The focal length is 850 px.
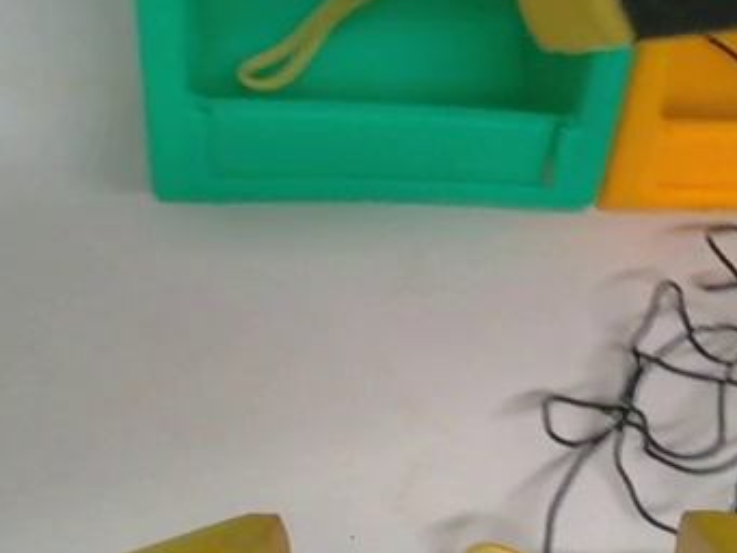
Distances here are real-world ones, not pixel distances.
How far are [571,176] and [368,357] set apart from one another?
0.078 m

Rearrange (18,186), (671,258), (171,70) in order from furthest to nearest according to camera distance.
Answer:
(671,258), (18,186), (171,70)

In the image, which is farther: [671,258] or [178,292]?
[671,258]

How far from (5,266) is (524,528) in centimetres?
16.1

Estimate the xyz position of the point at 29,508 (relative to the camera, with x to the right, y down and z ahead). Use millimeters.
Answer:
(-85, 59, 228)

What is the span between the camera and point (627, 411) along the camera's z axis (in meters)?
0.250

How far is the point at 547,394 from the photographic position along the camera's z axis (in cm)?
25.2

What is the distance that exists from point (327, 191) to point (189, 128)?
3.8cm

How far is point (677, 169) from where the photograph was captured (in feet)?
0.758

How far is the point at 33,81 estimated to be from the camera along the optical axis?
25.6 cm

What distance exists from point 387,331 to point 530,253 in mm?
52

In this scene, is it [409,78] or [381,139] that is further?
[409,78]

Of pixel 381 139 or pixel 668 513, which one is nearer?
pixel 381 139

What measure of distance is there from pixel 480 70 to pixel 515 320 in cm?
8.3

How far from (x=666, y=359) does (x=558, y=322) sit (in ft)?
0.121

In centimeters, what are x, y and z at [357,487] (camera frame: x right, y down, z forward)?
(-0.2, 5.8, 23.9)

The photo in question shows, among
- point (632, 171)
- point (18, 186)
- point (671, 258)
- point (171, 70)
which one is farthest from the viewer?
point (671, 258)

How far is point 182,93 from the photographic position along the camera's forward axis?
207 millimetres

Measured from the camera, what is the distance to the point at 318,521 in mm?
236

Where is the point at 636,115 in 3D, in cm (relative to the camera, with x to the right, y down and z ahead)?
(7.1, -4.3, 21.8)

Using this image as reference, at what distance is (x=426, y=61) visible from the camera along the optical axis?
271 mm

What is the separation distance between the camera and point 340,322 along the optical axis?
0.820 ft

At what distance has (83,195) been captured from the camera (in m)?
0.250
